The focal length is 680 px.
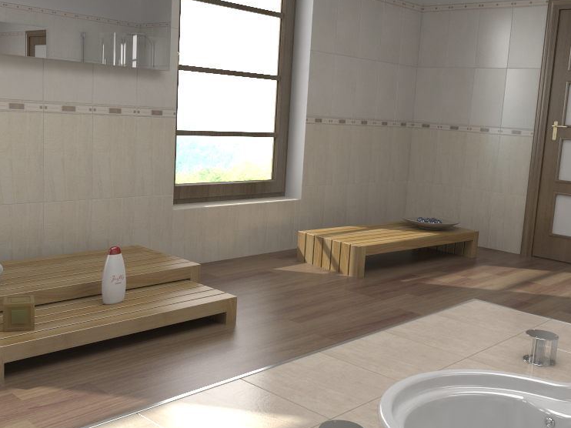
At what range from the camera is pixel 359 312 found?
3.84m

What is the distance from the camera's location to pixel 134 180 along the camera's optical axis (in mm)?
4337

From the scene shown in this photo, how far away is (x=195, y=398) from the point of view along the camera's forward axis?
2.62 m

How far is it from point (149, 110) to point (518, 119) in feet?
10.4

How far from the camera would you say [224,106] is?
16.5ft

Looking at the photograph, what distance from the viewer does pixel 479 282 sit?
4712mm

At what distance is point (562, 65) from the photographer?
5471 millimetres

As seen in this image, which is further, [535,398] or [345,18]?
[345,18]

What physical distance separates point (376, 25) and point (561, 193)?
6.89 ft

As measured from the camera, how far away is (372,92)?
5.96 meters

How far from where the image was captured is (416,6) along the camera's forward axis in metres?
6.25

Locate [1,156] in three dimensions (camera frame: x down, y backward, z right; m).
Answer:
(-0.31, -3.71, -1.52)

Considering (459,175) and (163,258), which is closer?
(163,258)

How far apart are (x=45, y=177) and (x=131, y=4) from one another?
44.6 inches

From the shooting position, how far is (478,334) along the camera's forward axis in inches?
141

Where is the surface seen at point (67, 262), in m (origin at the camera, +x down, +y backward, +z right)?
(0.26, -3.72, -1.18)

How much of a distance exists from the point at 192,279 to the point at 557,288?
2.56 metres

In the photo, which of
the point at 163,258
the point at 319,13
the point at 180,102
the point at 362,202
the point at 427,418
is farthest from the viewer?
the point at 362,202

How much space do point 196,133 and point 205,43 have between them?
2.07 ft

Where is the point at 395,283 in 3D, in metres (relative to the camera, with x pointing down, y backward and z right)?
(0.47, -4.56, 0.74)

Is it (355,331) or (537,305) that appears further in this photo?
(537,305)

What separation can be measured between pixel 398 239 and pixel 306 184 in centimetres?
96

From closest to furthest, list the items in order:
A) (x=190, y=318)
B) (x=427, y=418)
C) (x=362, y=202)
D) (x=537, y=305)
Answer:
(x=427, y=418), (x=190, y=318), (x=537, y=305), (x=362, y=202)
